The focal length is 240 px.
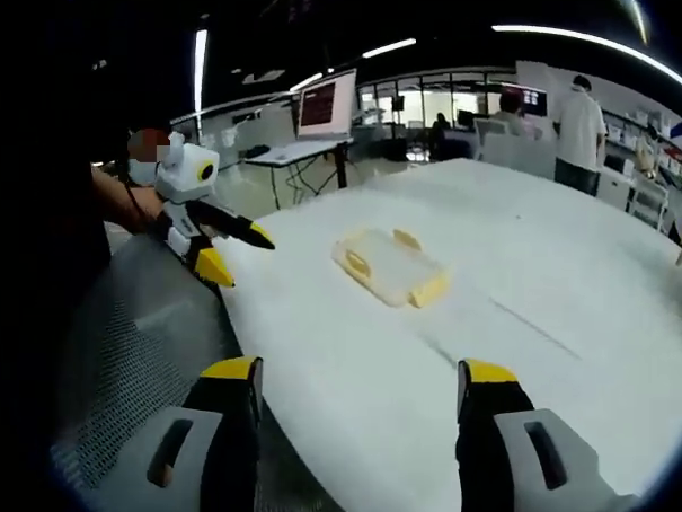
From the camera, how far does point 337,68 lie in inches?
160.12

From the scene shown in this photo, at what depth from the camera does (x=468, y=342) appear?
222 millimetres

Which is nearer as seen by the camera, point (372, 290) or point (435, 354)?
point (435, 354)

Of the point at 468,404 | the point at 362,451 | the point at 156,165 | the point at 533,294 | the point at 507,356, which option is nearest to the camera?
the point at 468,404

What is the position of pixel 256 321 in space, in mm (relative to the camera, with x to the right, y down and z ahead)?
(-114, 88, 299)

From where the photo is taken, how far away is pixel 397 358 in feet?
0.741

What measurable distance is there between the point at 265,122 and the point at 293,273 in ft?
17.679

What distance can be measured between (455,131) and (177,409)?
491.2 centimetres

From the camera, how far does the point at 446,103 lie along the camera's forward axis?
12.089ft

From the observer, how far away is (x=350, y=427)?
0.169m

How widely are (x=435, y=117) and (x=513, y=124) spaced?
107.46 inches

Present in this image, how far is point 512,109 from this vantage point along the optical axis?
1.699m

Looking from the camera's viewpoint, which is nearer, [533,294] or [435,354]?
[435,354]

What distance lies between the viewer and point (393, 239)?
42.9 cm

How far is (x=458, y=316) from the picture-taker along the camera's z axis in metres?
0.255

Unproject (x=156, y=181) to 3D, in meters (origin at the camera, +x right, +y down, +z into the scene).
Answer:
(-0.230, -0.093, 0.220)

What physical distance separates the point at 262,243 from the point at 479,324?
0.980 ft

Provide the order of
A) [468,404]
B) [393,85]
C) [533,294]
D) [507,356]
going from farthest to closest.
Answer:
1. [393,85]
2. [533,294]
3. [507,356]
4. [468,404]

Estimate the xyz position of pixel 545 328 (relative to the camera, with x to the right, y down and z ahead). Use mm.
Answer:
(247, 89, 201)

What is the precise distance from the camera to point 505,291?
27.0cm

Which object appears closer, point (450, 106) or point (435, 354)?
point (435, 354)

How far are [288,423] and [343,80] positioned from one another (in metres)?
0.859

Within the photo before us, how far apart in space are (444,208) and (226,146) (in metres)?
5.323
